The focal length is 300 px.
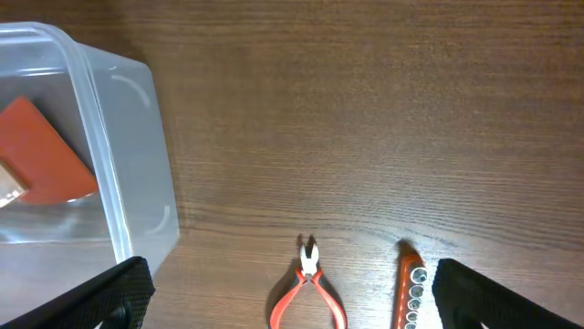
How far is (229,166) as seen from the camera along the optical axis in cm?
26.2

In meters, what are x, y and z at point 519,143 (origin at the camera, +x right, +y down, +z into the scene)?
(0.189, -0.017, 0.240)

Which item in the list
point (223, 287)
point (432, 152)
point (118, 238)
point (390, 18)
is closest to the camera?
point (118, 238)

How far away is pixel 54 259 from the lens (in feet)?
0.987

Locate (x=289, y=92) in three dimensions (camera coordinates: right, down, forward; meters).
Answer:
(0.000, -0.058, 0.243)

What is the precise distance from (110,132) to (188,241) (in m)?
0.146

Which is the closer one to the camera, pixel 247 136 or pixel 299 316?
pixel 247 136

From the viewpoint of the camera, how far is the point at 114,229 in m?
0.171

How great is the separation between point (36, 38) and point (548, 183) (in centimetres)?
37.0

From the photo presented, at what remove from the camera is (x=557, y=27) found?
21.8 centimetres

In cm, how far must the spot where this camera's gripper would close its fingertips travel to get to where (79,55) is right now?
15.3

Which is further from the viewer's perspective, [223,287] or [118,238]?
[223,287]

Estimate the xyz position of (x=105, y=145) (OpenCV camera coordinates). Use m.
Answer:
(-0.102, -0.010, 0.163)

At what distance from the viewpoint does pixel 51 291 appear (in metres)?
0.312

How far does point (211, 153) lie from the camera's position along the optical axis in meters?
0.260

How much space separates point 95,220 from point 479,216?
0.357 meters

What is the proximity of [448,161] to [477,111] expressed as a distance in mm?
45

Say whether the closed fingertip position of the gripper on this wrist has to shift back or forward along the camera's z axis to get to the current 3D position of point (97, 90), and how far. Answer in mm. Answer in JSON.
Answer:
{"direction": "forward", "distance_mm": 68}

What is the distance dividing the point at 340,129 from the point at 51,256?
316mm

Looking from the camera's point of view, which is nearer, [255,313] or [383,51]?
[383,51]

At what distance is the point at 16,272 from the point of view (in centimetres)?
30.8

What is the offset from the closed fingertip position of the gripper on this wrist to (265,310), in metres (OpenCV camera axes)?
(-0.023, 0.113, 0.203)

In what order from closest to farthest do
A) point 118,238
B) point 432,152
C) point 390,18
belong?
1. point 118,238
2. point 390,18
3. point 432,152

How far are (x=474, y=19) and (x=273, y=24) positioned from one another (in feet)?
0.500

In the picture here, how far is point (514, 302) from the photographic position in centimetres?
6.5

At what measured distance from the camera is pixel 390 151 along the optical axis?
249 millimetres

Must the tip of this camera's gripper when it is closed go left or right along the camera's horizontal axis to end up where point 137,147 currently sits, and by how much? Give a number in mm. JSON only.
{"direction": "left", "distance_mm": 107}
